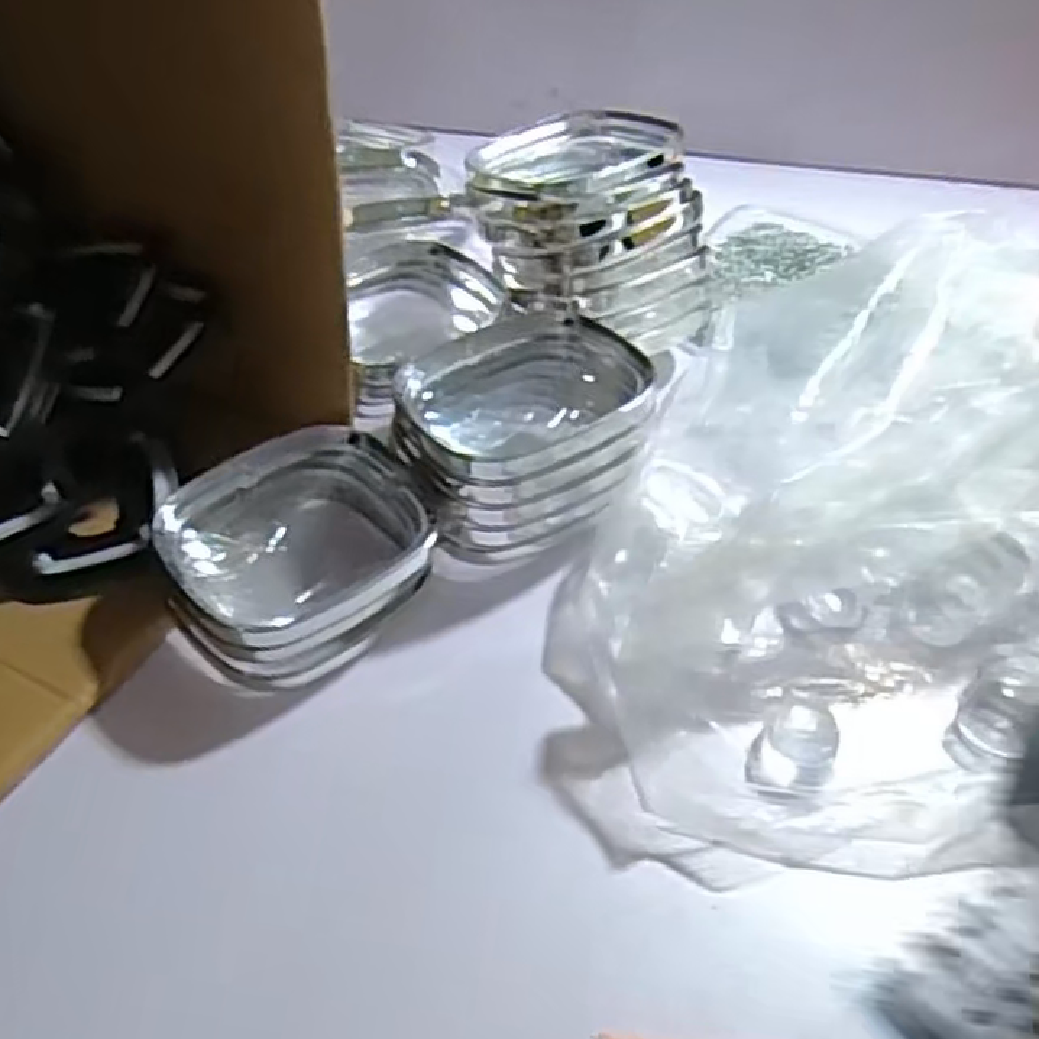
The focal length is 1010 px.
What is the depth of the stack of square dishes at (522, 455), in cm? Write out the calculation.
Edges: (390, 431), (649, 431)
Actual size ≈ 13.1 cm
Size in pixels = 649 − 390 = 259 px
Distance from the camera = focal length × actual size ÷ size in pixels = 1010 × 13.1 ÷ 259 = 51.1 cm
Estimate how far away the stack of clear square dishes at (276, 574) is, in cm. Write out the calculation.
Edges: (174, 620), (420, 497)
Actual size ≈ 12.9 cm
Size in pixels = √((420 − 174)² + (620 − 497)²) = 275 px
Distance from the camera = focal length × actual size ÷ size in pixels = 1010 × 12.9 ÷ 275 = 47.4 cm
